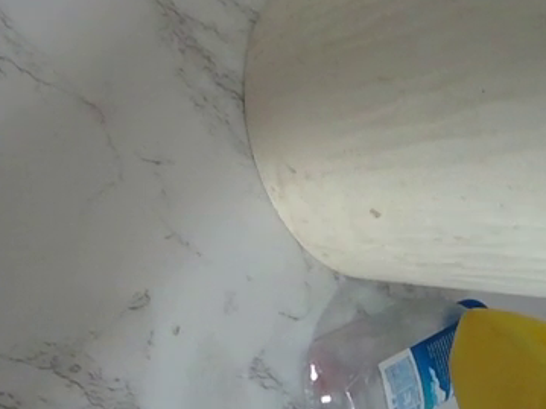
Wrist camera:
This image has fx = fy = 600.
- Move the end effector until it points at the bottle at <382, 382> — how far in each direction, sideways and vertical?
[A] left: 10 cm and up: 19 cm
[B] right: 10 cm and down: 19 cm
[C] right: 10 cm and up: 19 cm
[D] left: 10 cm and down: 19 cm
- B
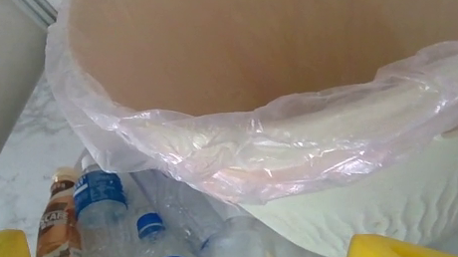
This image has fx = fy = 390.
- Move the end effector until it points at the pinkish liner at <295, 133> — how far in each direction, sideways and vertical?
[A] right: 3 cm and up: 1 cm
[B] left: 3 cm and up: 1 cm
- A
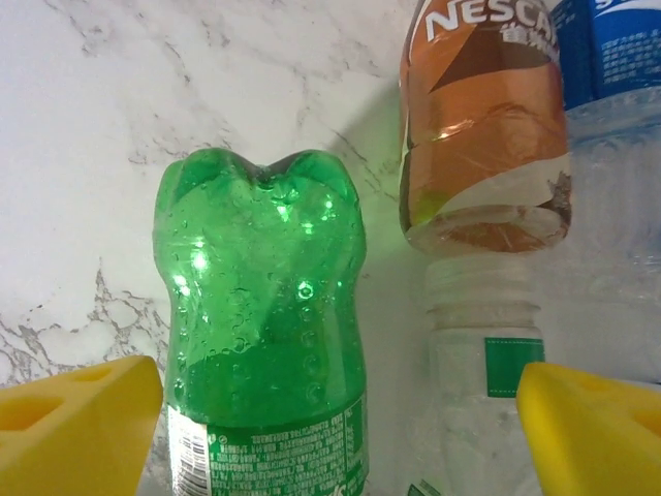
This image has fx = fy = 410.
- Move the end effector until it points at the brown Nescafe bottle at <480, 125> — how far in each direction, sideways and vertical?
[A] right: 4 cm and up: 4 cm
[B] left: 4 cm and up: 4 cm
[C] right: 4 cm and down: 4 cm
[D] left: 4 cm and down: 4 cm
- A
